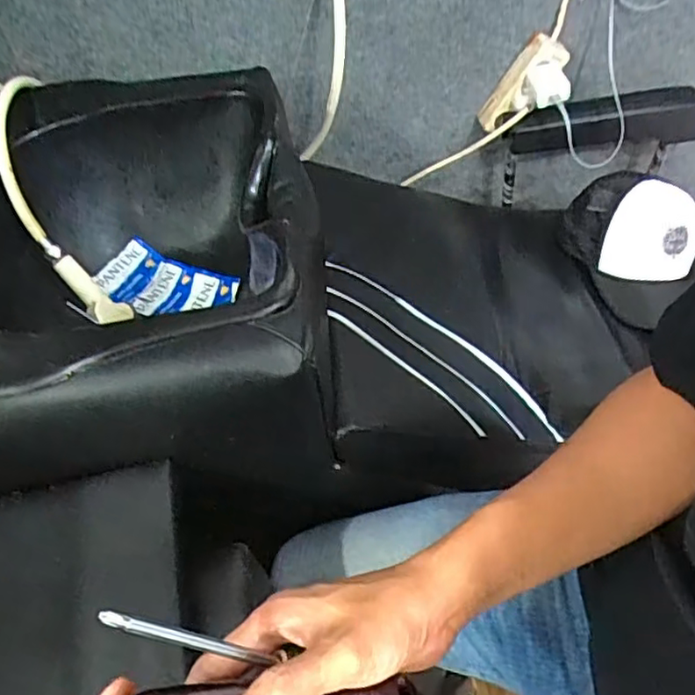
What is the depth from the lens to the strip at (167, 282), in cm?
83.1
